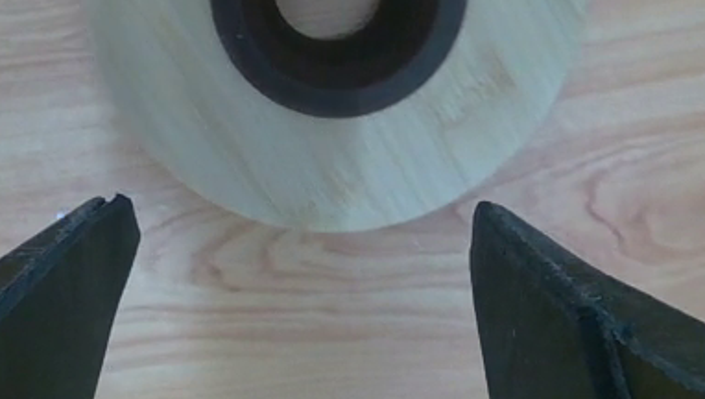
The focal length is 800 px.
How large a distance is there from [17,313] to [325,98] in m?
0.111

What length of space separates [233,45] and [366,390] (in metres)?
0.117

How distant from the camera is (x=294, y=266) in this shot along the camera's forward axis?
0.761 feet

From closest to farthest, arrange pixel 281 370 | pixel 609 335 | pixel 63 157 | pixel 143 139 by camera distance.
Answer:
1. pixel 609 335
2. pixel 143 139
3. pixel 63 157
4. pixel 281 370

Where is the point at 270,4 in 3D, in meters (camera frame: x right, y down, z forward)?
(-0.021, -0.049, 0.197)

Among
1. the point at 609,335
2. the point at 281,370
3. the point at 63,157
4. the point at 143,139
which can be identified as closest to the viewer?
the point at 609,335

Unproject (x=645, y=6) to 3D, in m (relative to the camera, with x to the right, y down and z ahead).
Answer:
(0.081, -0.054, 0.222)

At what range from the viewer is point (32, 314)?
3.84 inches

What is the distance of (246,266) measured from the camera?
23.0 centimetres

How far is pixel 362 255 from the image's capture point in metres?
0.234

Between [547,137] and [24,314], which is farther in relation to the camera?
[547,137]

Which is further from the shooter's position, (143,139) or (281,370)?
(281,370)

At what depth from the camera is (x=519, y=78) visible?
19.7cm

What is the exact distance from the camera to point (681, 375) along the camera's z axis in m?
0.077

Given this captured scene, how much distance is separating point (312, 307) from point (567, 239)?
0.077 m

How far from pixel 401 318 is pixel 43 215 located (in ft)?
0.351

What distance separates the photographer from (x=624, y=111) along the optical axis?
0.231 meters

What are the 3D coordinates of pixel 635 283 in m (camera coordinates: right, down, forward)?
(0.085, 0.025, 0.249)

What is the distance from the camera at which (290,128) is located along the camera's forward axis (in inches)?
7.61

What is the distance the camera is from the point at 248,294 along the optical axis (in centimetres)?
23.3

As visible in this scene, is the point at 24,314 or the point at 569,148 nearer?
the point at 24,314
